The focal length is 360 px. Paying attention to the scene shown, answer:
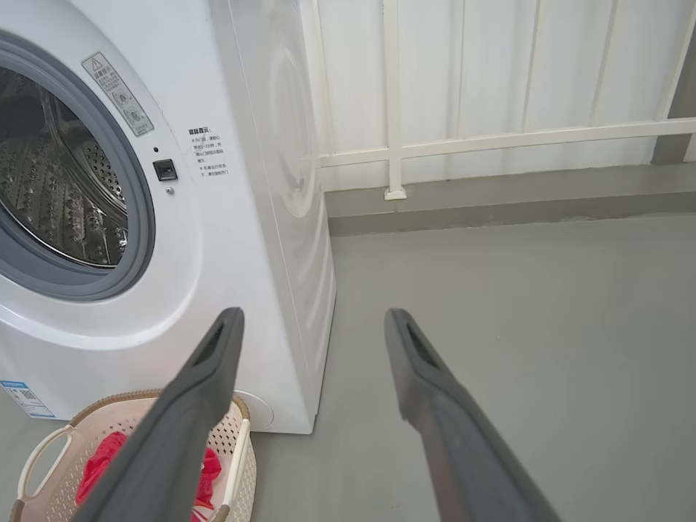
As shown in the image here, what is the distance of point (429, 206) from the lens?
1.17 metres

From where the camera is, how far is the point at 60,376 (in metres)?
0.55

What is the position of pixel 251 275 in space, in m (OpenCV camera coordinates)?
(-0.114, 0.017, 0.414)

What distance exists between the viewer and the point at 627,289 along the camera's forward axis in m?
0.82

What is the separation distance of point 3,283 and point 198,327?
1.076 ft

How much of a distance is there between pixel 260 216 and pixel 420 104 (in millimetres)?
961

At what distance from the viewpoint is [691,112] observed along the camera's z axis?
1.13m

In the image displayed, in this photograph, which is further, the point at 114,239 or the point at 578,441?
the point at 114,239

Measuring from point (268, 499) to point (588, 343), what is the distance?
0.63 m

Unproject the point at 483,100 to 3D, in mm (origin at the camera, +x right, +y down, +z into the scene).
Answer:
(424, -501, 1155)

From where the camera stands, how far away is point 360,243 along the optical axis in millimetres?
1123

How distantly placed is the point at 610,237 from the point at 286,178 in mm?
923

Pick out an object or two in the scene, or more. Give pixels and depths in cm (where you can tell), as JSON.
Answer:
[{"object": "white railing", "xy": [491, 138], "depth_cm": 115.8}, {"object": "basket", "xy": [56, 442]}]

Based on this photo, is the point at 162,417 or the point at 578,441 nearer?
the point at 162,417

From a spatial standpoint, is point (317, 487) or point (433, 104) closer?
point (317, 487)

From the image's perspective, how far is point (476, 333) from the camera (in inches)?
29.83

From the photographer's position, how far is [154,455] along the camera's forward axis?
58mm

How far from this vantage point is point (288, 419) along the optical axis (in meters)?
0.55
